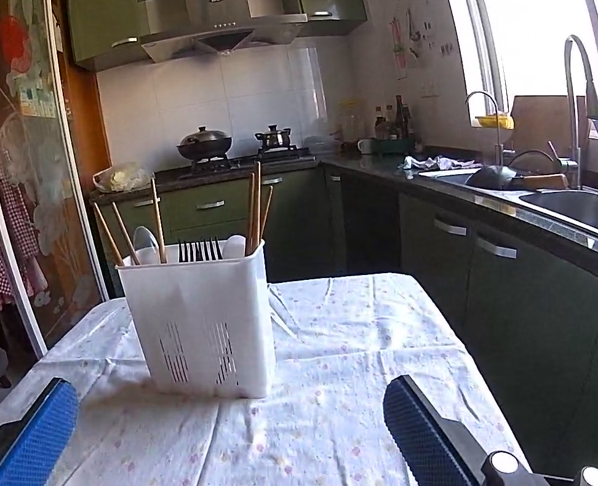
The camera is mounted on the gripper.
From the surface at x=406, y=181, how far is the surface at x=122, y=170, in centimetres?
The distance is about 151.6 cm.
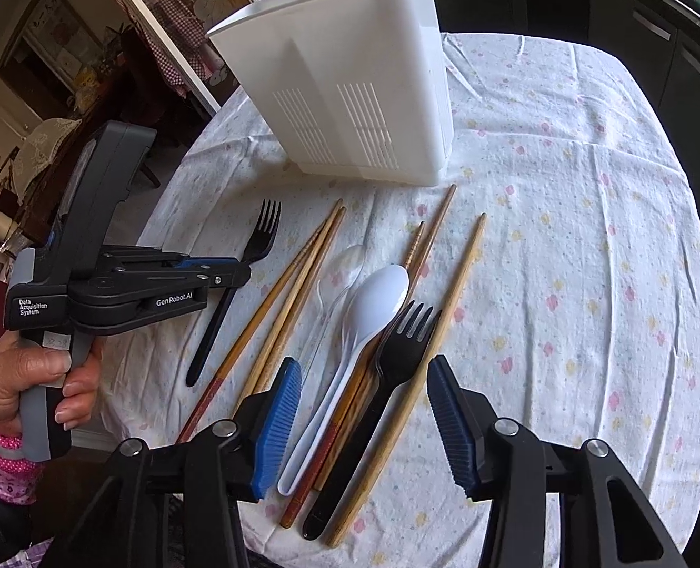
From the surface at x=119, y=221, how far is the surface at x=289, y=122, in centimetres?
The distance is about 235.1 cm.
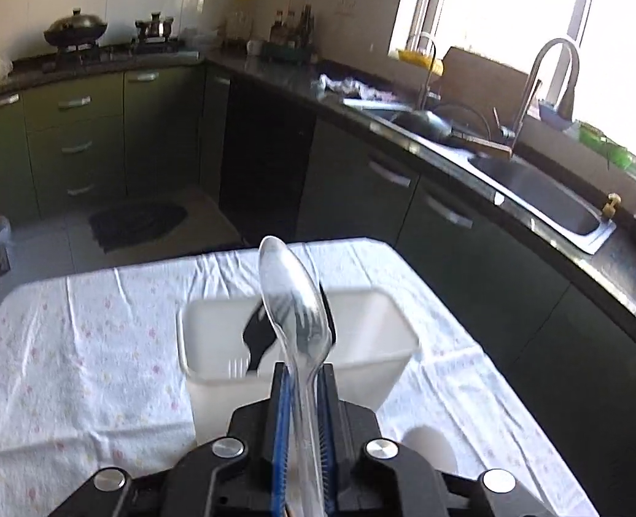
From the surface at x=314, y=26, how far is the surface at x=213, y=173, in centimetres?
The distance is about 93.0 cm.
